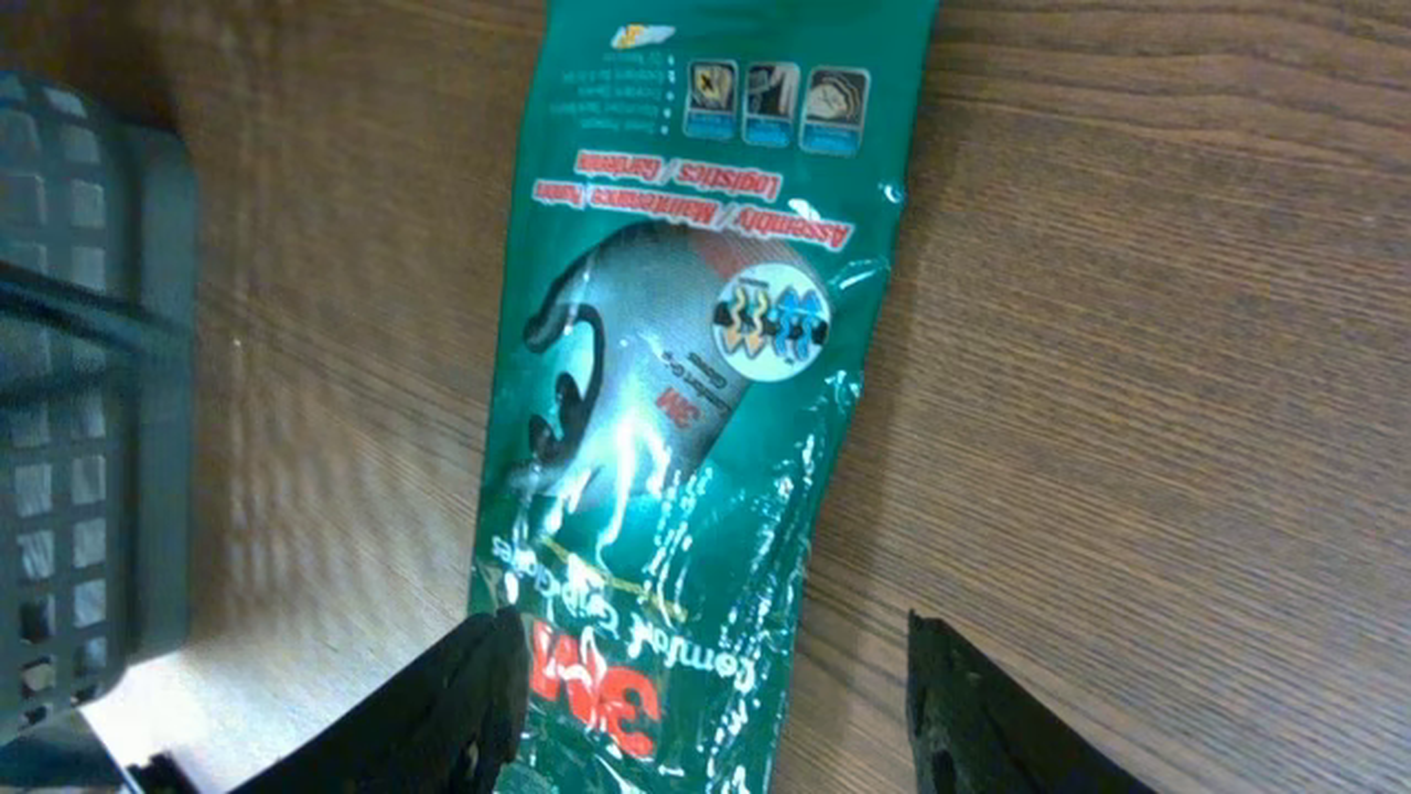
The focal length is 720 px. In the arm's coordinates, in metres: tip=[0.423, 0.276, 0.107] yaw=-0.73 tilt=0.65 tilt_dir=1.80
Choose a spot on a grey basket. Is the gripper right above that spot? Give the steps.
Grey basket: at (95, 173)
Going straight down, the gripper lands at: (926, 502)
Gap right in the image ≈ -0.392 m
Gap up in the image ≈ 0.125 m
Image right, in the arm's axes = (cos(yaw), sin(yaw)) = (cos(-0.73), sin(-0.73)) = (0.745, -0.667)
Image up, in the arm's axes = (-sin(yaw), cos(yaw)) = (0.667, 0.745)
Move = gap right × image right + gap up × image up = -0.392 × (0.745, -0.667) + 0.125 × (0.667, 0.745) = (-0.209, 0.355) m
Goal = tip + move = (0.423, 0.276) + (-0.209, 0.355) = (0.214, 0.631) m
Length of the move = √((-0.209)² + 0.355²) = 0.412 m
Lined up (within 0.02 m)? 0.412 ≥ 0.02, so no
